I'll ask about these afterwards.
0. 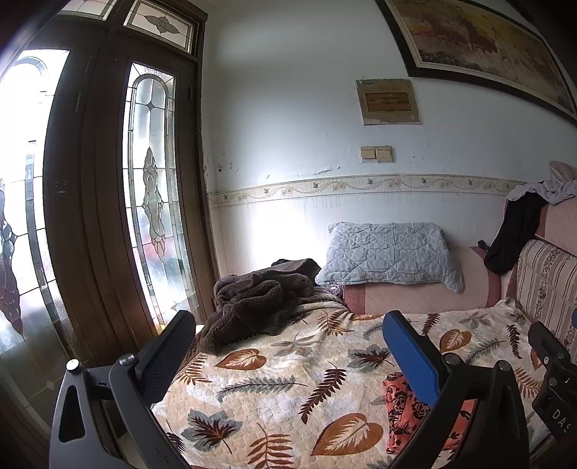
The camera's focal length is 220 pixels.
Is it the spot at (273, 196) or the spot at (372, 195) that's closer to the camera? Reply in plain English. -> the spot at (372, 195)
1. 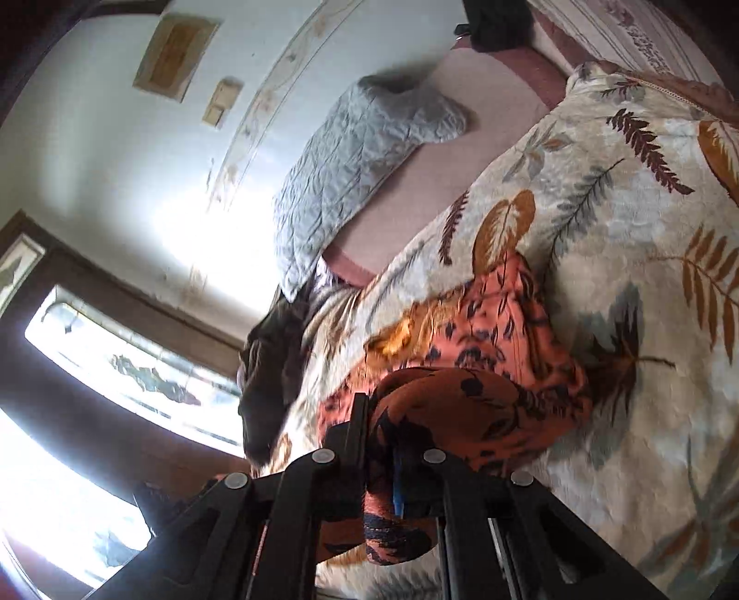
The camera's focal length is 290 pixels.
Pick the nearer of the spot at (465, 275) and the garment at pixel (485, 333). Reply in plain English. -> Looks like the garment at pixel (485, 333).
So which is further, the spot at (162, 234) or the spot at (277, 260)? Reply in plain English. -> the spot at (162, 234)
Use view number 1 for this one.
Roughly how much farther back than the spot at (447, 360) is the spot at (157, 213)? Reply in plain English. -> Something like 58.6 centimeters.
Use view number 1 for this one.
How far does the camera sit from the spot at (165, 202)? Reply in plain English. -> About 89.9 centimeters from the camera.
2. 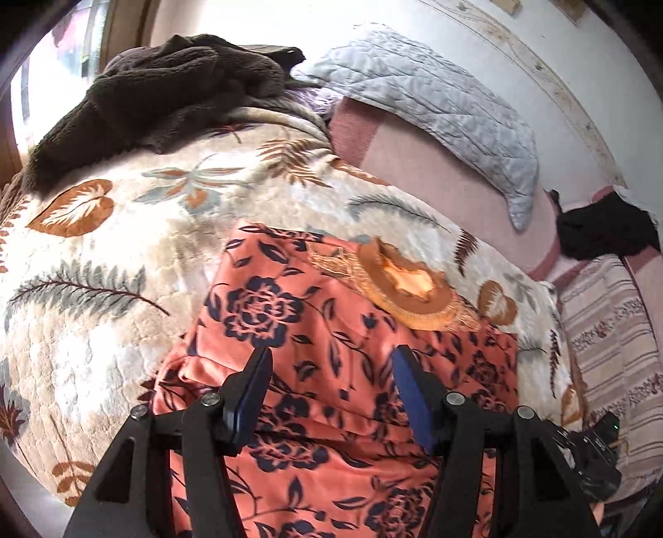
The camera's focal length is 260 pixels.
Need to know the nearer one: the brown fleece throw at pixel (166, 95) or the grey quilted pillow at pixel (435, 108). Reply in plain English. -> The brown fleece throw is nearer the lens.
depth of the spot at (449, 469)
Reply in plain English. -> Somewhere near 4.6 centimeters.
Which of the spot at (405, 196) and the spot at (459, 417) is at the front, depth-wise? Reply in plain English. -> The spot at (459, 417) sits closer.
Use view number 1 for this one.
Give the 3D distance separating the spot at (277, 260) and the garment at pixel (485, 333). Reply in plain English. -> 61.7 centimeters or so.
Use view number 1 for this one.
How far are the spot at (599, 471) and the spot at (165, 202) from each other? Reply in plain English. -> Close to 147.5 centimeters.
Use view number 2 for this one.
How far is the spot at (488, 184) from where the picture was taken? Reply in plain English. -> Maybe 49.6 centimeters.
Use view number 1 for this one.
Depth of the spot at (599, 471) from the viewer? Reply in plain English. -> Approximately 15.2 centimeters.
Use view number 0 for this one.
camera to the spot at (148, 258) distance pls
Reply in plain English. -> 96.4 centimeters.
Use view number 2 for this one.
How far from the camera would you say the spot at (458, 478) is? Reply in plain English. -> It's about 4.3 centimeters away.
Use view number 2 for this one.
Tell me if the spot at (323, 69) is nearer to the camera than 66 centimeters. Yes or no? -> yes
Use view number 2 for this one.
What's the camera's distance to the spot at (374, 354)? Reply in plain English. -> Depth: 25.6 centimeters.
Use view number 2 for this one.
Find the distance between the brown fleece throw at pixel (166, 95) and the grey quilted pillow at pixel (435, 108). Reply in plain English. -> That's roughly 48.9 centimeters.
